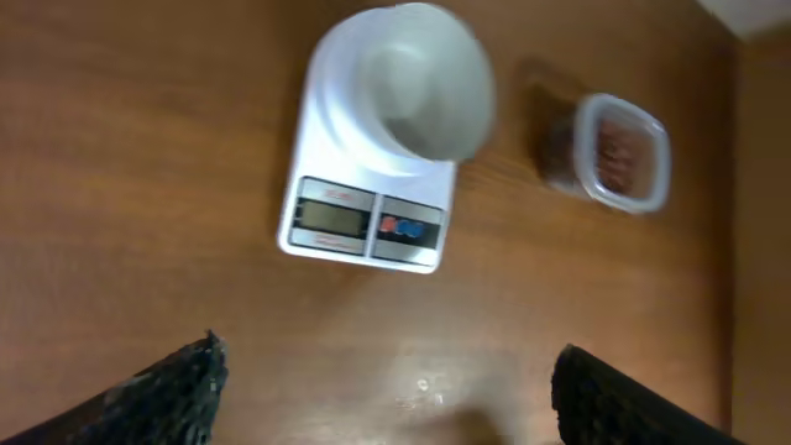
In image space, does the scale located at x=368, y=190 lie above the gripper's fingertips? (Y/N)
Y.

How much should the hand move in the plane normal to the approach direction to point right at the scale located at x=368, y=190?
2.2 centimetres left and 5.0 centimetres down.

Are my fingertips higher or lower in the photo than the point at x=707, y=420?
Higher.

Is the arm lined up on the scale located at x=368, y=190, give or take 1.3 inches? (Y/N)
N.

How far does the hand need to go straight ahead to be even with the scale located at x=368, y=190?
23.8 centimetres.

